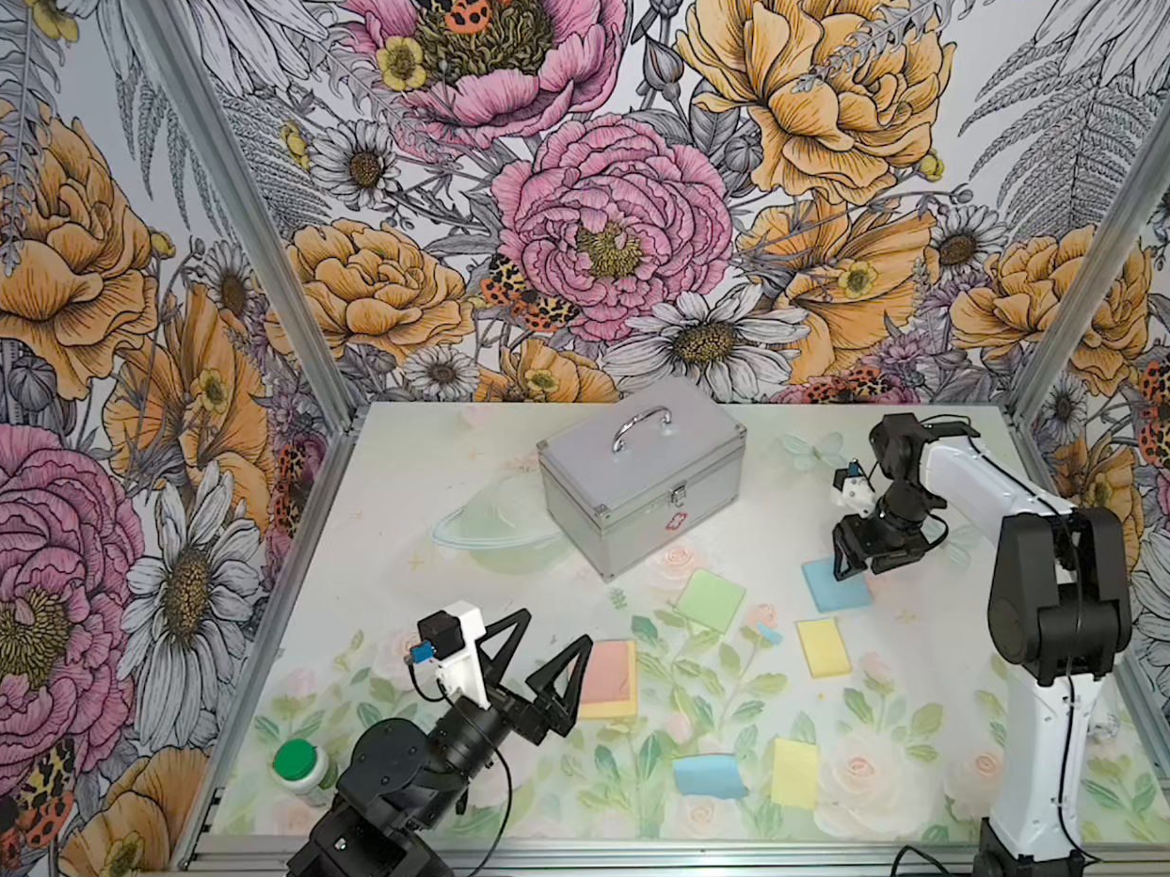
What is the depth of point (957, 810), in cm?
82.5
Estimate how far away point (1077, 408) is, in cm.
113.9
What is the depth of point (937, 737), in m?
0.89
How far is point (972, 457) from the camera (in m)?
0.71
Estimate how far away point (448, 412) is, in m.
1.26
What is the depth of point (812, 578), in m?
1.02
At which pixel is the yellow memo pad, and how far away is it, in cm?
(795, 779), 85.1 cm
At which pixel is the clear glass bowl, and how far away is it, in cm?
(513, 528), 108.0 cm
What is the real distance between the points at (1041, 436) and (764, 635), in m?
0.66
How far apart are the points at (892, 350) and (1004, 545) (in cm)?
66.4
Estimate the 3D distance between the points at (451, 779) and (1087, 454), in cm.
102.1
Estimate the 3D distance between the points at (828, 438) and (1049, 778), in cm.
68.4
